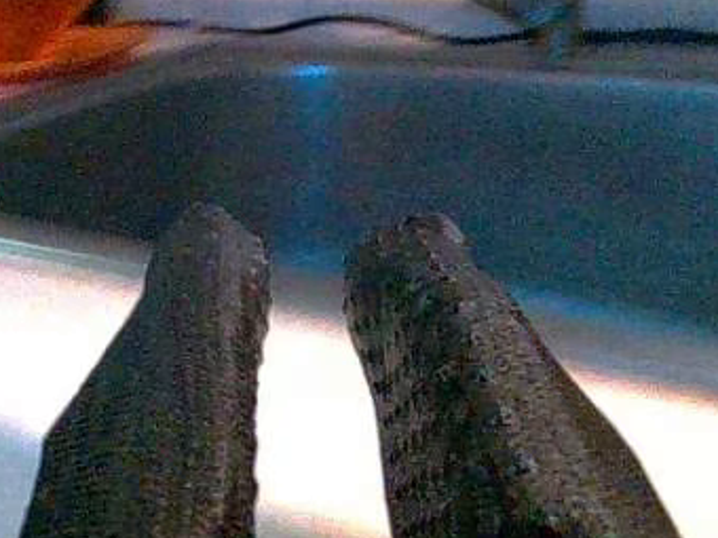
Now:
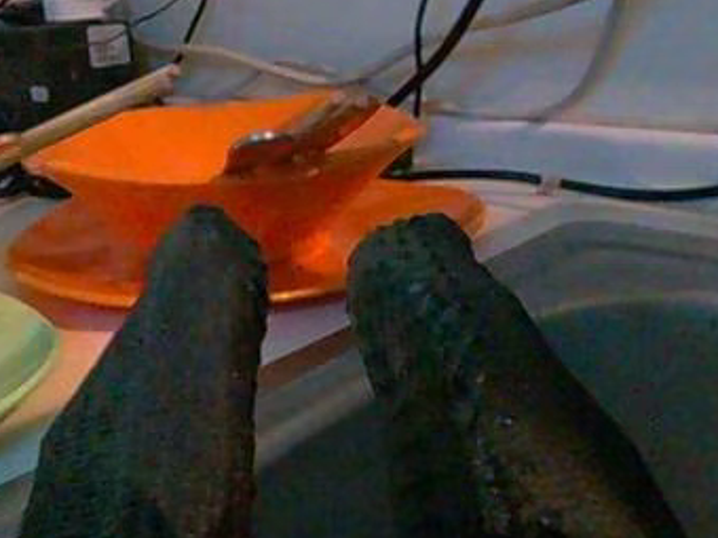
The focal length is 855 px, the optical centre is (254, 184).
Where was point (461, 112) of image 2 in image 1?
out of view
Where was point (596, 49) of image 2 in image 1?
out of view
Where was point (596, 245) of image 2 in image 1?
[217, 50]
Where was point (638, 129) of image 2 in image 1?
out of view
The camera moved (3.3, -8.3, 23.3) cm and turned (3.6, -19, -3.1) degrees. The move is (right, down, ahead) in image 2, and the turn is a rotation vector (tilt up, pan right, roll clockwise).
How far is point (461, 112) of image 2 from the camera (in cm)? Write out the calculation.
Match in image 1: out of view, so can't triangulate
Depth ≈ 51.8 cm
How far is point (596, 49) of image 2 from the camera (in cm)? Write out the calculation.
Match in image 1: out of view, so can't triangulate
Depth ≈ 44.8 cm
